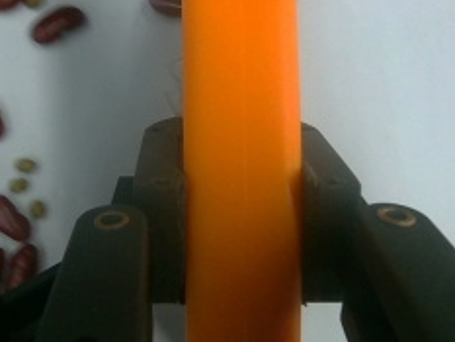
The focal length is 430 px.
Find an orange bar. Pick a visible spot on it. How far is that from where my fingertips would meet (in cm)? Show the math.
Where the fingertips would meet: pixel (230, 184), depth ≈ 11.2 cm
Orange bar: pixel (241, 110), depth ≈ 6.6 cm
Forward = object depth - fingertip depth = 6.6 - 11.2 = -4.6 cm
Right of the fingertips ≈ -0.2 cm
Down from the fingertips ≈ -1.4 cm
Total distance = √(forward² + right² + down²) = √((-4.6)² + (-0.2)² + (-1.4)²) = 4.8 cm
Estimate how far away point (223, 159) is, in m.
0.066
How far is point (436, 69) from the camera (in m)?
0.213
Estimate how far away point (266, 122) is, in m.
0.066
